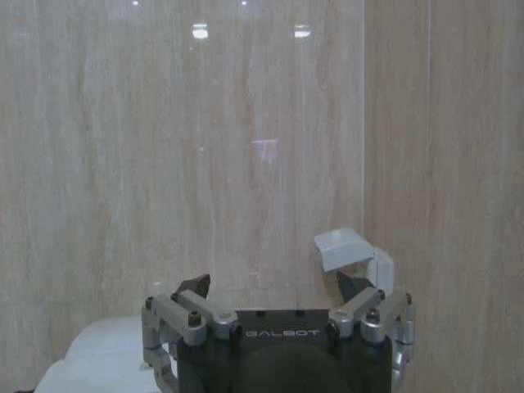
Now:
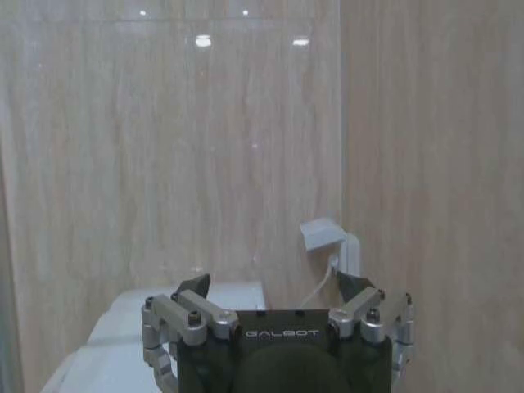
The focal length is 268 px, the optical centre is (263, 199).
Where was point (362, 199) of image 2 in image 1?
[398, 205]
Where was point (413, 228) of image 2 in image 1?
[499, 254]
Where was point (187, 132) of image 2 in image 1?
[173, 120]
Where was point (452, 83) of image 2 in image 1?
out of view
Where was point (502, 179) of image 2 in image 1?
out of view
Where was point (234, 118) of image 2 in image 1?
[232, 103]
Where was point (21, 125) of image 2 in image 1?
out of view
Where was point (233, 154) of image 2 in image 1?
[231, 148]
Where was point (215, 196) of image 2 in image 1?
[209, 201]
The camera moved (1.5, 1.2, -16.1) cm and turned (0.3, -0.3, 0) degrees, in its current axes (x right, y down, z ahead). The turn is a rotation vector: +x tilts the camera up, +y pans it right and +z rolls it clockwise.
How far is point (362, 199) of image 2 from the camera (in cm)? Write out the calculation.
Same point in image 1: (398, 205)
Lens distortion: small
Corrected for the turn = (398, 205) rotated by (-0.3, 0.3, 0) degrees = (400, 206)
Parallax in x = 400 - 362 = 38 px
Pixels from centre = 400 - 263 = 137 px
Depth = (focal length · move right - pixels from centre · move ahead) / parallax = (268 · 1.5 - 137 · (-16.1)) / 38 = (402 - (-2205.7)) / 38 = 2607.7 / 38 = 68.6 cm
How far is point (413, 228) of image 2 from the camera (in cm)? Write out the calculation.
Same point in image 1: (499, 254)
Lens distortion: small, but non-square pixels can throw off triangulation
Depth ≈ 47.5 cm
